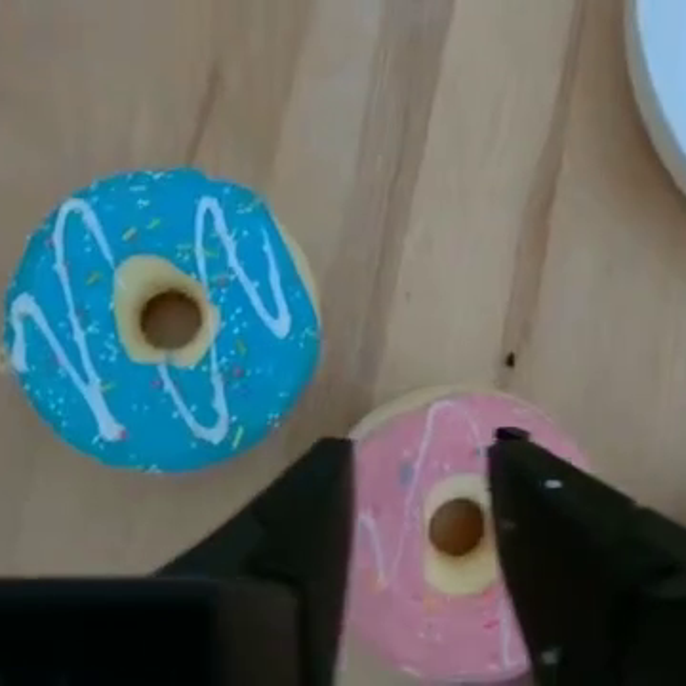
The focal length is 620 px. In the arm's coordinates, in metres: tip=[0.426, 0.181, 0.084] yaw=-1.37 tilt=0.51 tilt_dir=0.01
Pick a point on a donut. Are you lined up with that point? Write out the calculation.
Donut: pixel (161, 391)
Spot straight below the gripper: (380, 443)
Gap right in the picture ≈ -0.056 m
Gap up in the picture ≈ 0.014 m
Picture right, in the arm's axes = (cos(yaw), sin(yaw)) = (cos(-1.37), sin(-1.37)) = (0.199, -0.980)
Picture up, in the arm's axes = (-sin(yaw), cos(yaw)) = (0.980, 0.199)
Move = gap right · picture right + gap up · picture up = -0.056 · (0.199, -0.980) + 0.014 · (0.980, 0.199) = (0.003, 0.058) m
Goal = tip + move = (0.426, 0.181) + (0.003, 0.058) = (0.429, 0.239) m
Distance to move = √(0.003² + 0.058²) = 0.058 m
Lined up (within 0.02 m)? 0.058 ≥ 0.02, so no
